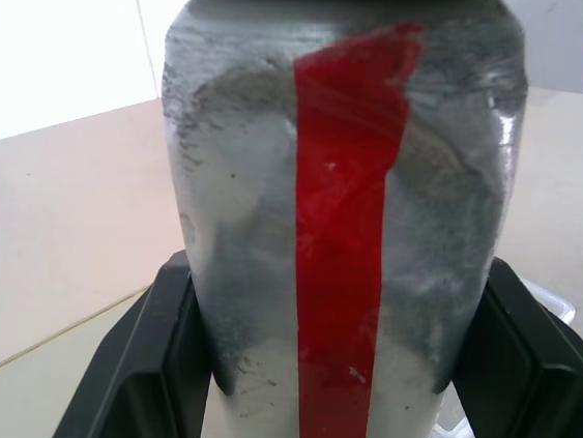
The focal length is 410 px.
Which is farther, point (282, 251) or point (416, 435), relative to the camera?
point (416, 435)

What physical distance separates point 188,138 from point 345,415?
0.177 feet

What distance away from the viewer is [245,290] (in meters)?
0.061

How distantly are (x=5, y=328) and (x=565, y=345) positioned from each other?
255 mm

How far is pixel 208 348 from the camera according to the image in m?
0.074

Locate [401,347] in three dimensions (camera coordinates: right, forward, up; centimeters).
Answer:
(1.7, 6.5, -2.1)

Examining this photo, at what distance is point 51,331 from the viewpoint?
0.214 m

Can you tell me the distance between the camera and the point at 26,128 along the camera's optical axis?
0.532 metres

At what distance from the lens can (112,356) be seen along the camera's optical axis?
0.060 meters

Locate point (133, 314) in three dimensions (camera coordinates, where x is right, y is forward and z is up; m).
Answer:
(-0.026, 0.067, -0.016)

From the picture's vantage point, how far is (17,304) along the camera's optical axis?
232 mm

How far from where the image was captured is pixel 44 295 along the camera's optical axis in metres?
0.238

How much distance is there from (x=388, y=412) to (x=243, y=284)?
0.037m

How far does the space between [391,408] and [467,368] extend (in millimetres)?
16

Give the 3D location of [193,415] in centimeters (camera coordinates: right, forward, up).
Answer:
(-1.6, 6.7, -3.3)

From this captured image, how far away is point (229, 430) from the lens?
0.085 m

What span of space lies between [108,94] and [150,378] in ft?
2.042

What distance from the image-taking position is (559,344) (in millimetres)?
61

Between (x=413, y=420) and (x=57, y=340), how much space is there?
200 mm
